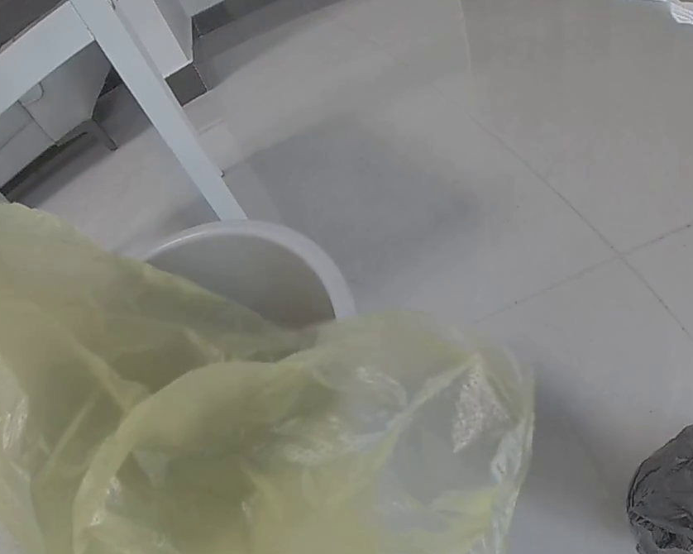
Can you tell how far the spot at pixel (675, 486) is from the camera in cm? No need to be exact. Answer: 18 centimetres.
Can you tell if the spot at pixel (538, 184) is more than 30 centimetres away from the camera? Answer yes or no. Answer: Yes.
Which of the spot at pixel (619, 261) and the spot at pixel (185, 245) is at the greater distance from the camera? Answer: The spot at pixel (619, 261).
